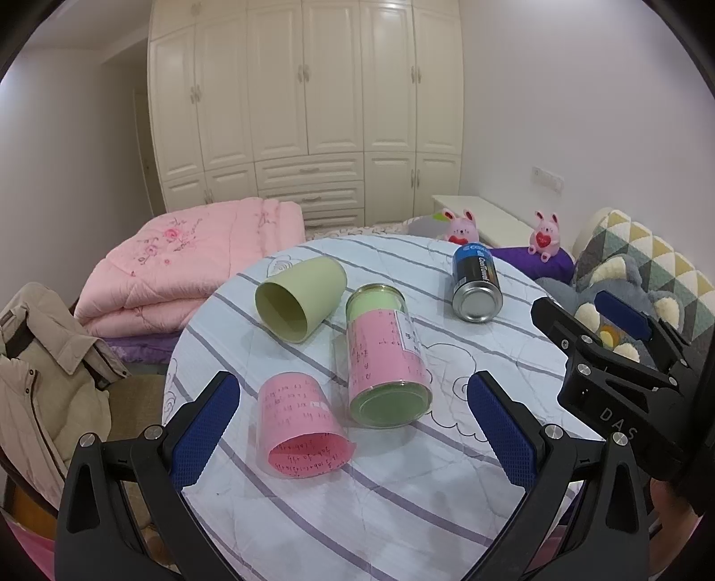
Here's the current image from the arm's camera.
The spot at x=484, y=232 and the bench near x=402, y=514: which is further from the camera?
spot at x=484, y=232
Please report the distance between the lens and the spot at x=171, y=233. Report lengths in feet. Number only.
3.5
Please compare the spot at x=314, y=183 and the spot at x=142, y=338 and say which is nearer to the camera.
spot at x=142, y=338
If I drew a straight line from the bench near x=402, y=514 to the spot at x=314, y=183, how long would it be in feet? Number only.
6.6
